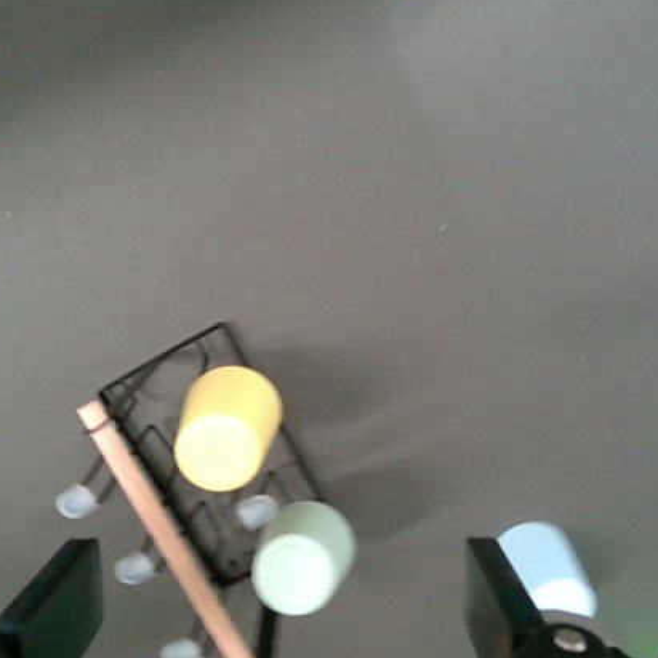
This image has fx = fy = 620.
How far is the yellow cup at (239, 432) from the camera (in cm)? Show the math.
Physical span ~ 6.6 cm
Edges: (181, 413), (271, 443)
Apparent span = sqrt((271 - 181)**2 + (443 - 413)**2) = 95 px
Distance = focal length * physical span / apparent span = 620 * 6.6 / 95 = 43.1 cm
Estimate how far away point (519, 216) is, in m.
0.532
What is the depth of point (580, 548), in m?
0.602
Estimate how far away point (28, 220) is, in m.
0.528
